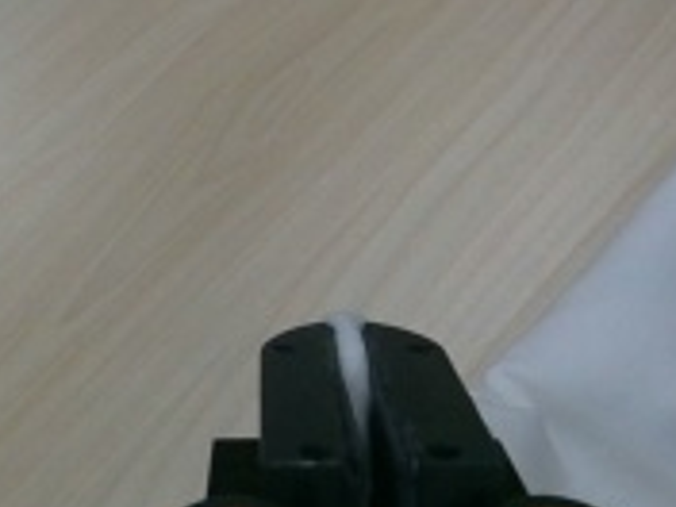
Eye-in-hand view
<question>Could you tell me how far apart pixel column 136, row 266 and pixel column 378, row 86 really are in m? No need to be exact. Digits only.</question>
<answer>0.11</answer>
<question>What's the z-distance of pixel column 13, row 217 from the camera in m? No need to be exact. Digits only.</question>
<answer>0.32</answer>
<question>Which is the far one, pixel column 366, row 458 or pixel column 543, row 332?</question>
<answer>pixel column 543, row 332</answer>
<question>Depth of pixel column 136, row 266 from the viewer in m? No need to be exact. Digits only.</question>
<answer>0.30</answer>
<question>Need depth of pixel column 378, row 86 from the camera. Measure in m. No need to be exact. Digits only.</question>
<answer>0.33</answer>
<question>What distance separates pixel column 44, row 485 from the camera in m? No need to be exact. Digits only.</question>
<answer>0.27</answer>
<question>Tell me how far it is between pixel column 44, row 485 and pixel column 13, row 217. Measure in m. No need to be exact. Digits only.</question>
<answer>0.11</answer>
